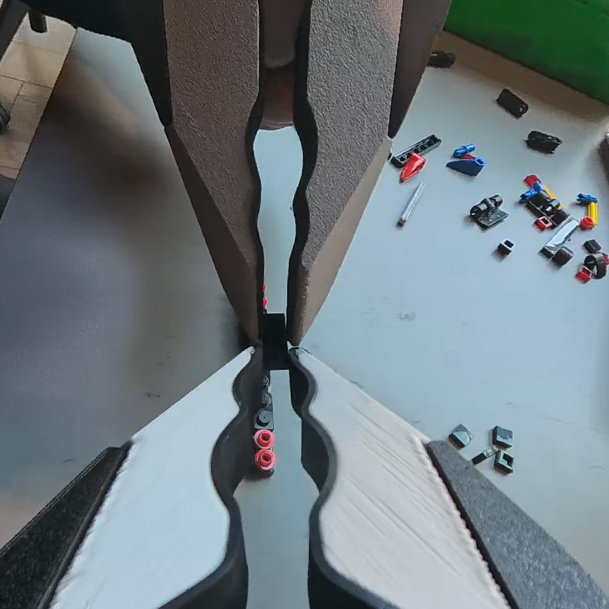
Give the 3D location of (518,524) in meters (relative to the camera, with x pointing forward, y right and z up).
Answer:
(0.075, 0.035, -0.037)

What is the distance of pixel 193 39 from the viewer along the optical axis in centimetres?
14.0

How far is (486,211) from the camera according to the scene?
0.307 meters

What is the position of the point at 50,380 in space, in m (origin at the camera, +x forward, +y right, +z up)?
(0.165, -0.092, -0.029)

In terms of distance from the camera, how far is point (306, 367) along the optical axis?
12.2 cm

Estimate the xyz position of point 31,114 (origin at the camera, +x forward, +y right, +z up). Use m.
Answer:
(1.262, -0.677, 0.442)

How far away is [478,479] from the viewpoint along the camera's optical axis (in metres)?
0.085

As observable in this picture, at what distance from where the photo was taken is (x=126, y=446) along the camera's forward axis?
0.294 feet

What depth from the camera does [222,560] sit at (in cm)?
6.5

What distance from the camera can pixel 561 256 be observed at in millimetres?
301

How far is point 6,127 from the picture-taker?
1208 mm

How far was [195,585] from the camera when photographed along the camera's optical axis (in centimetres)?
6.0
